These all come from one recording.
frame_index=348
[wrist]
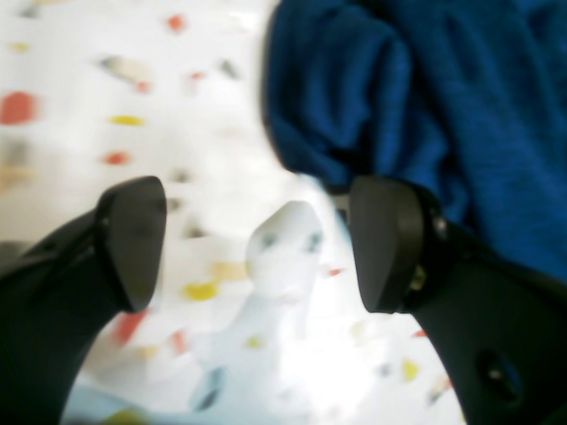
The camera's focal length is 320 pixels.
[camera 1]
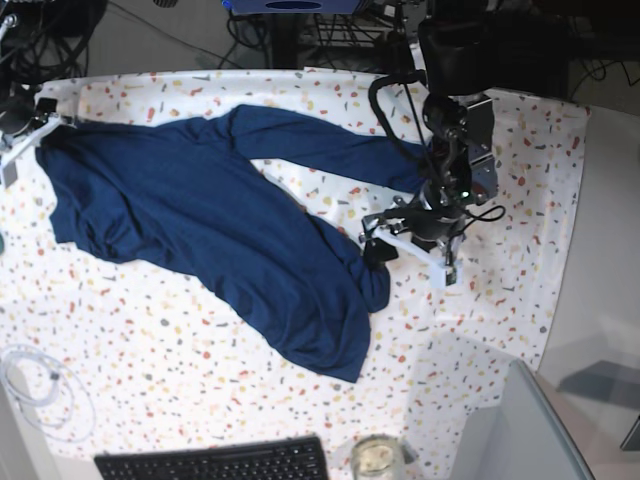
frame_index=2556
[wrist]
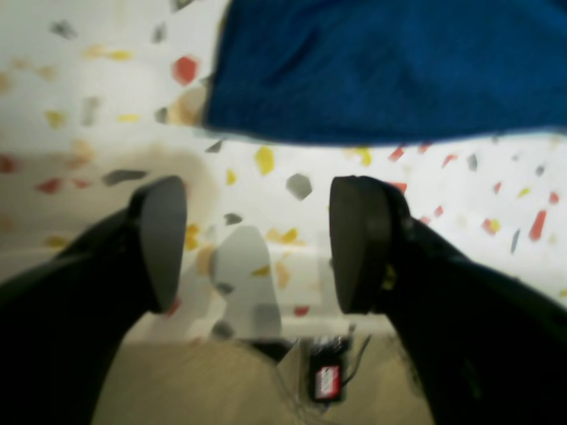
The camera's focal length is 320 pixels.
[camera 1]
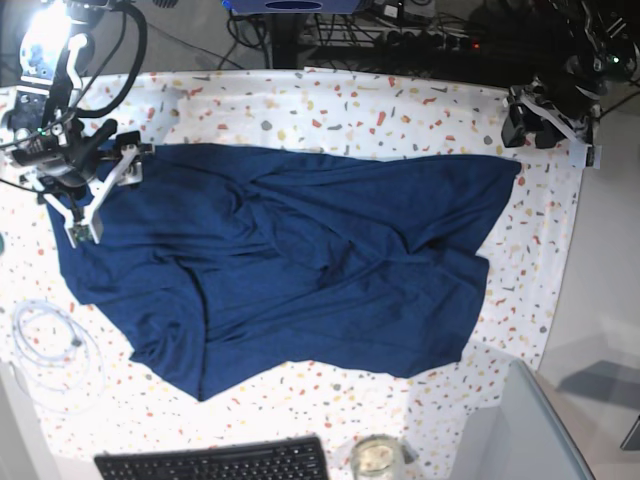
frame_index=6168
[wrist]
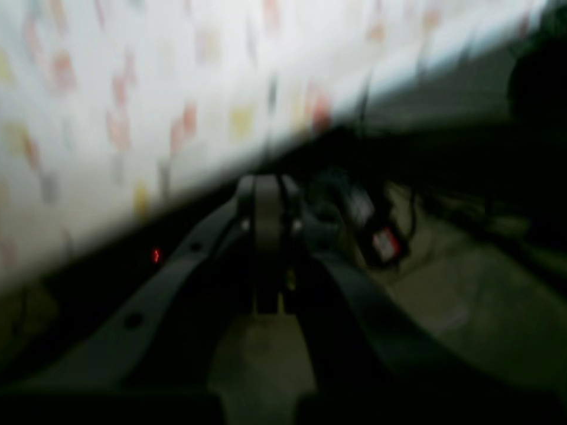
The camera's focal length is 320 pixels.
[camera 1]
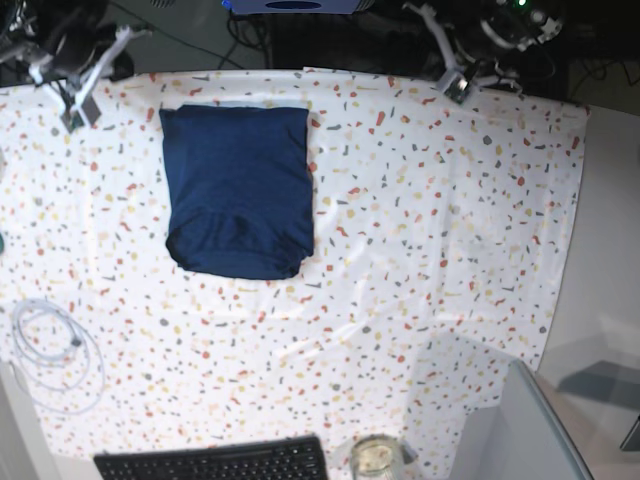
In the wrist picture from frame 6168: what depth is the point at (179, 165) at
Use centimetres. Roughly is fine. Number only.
15
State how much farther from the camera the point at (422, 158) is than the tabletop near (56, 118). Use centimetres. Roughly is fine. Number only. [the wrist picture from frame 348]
4
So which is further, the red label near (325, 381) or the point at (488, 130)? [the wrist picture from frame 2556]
red label near (325, 381)
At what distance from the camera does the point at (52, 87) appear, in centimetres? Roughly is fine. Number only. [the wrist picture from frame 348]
10
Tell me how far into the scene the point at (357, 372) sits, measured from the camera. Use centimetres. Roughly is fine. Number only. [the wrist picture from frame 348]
14
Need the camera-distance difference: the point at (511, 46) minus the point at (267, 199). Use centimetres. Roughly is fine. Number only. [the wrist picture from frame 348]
4
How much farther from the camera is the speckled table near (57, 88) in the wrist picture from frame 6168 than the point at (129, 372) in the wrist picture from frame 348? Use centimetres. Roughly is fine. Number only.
4
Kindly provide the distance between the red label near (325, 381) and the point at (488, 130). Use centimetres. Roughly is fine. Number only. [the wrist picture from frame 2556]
97
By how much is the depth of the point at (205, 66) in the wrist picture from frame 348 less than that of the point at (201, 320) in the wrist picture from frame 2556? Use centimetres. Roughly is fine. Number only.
2
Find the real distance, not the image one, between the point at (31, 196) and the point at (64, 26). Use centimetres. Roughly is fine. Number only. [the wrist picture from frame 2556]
8
